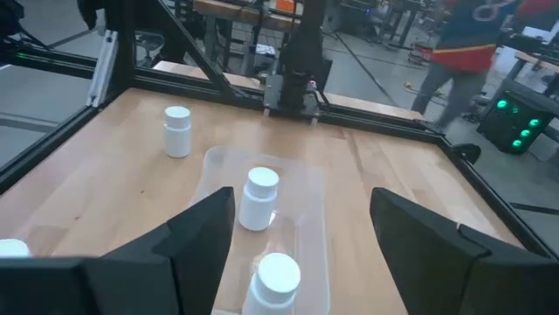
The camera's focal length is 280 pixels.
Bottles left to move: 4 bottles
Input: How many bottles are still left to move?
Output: 4 bottles
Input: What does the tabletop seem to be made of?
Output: The tabletop seems to be made of wood.
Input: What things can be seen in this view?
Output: White bottles, a clear tray, a table, a black frame, gripper fingers, a person and a dark box with green lights are in view.
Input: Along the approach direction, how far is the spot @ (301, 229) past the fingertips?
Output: roughly 21.2 centimeters
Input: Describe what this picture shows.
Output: A black two-fingered gripper is over a tabletop with several white lidded bottles, some of them in a clear tray, while a person stands in the background.
